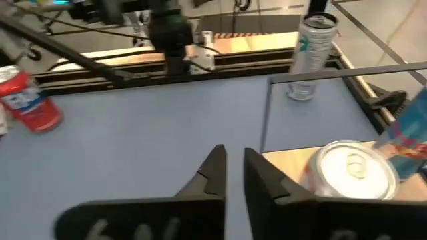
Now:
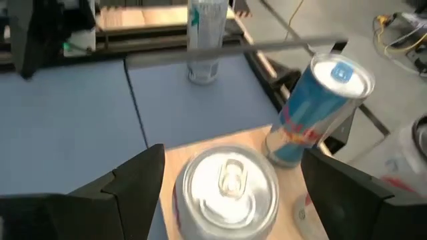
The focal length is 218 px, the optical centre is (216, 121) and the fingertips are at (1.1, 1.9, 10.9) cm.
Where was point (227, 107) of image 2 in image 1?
[325, 123]
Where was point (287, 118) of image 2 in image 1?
[397, 133]
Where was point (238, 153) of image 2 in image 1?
[359, 150]
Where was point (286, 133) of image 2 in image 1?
[395, 146]
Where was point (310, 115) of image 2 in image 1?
[424, 130]
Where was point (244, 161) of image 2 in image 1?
[364, 155]
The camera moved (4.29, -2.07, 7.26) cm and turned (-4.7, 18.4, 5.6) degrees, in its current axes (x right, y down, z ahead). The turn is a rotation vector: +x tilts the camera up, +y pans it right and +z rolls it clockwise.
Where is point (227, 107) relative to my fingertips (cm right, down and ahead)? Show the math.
In image 1: (325, 123)
Lens distortion: small
With the camera's turn undone = (325, 123) rotated by (4.7, -18.4, -5.6) degrees = (246, 99)
Parallax in x = 246 - 227 = 19 px
Pixels from centre = 246 - 216 = 30 px
Depth = (focal length * move right - pixels from centre * move ahead) / parallax = (218 * 4.29 - 30 * 7.26) / 19 = (935.22 - 217.8) / 19 = 717.42 / 19 = 37.8 cm
Right of the camera = (x - centre x) * depth / focal length = (227 - 216) * 37.8 / 218 = 1.9 cm
Down from the camera = (y - centre y) * depth / focal length = (107 - 121) * 37.8 / 218 = -2.4 cm
From the fingertips = (right, down, depth) - fingertips = (1.9, -2.4, 37.8) - (1.1, 1.9, 10.9) = (0.8, -4.3, 26.9) cm
If I closed now, would that point be between the fingertips? no
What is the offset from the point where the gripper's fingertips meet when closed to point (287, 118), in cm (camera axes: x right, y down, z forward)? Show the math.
In image 1: (397, 133)
Lens distortion: small
With the camera's turn undone = (397, 133) rotated by (4.7, -18.4, -5.6) degrees = (301, 103)
Parallax in y = 103 - 118 = -15 px
Pixels from centre = 103 - 121 = -18 px
Depth = (focal length * move down - pixels from centre * move ahead) / parallax = (218 * (-2.07) - (-18) * 7.26) / (-15) = (-451.26 - (-130.68)) / (-15) = -320.58 / (-15) = 21.4 cm
Right of the camera = (x - centre x) * depth / focal length = (287 - 216) * 21.4 / 218 = 7.0 cm
Down from the camera = (y - centre y) * depth / focal length = (118 - 121) * 21.4 / 218 = -0.3 cm
From the fingertips = (right, down, depth) - fingertips = (7.0, -0.3, 21.4) - (1.1, 1.9, 10.9) = (5.9, -2.2, 10.5) cm
If I closed now, would that point be between the fingertips? no
